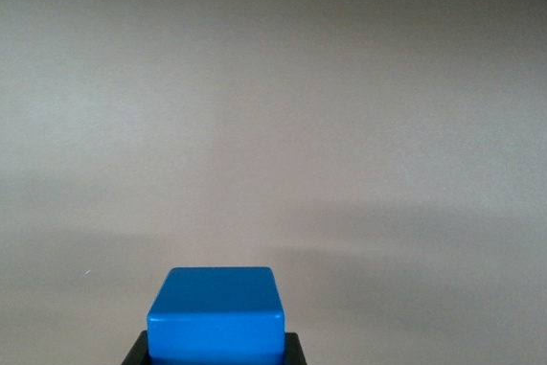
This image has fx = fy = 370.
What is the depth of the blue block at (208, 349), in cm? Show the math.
Actual size ~ 4.9 cm
Edges: (148, 349), (284, 349)
Size in pixels = 284 - 148 = 136 px
Depth = focal length * actual size / size in pixels = 370 * 4.9 / 136 = 13.3 cm
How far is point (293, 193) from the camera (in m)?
0.331
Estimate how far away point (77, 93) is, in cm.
32.5
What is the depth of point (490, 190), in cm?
32.5
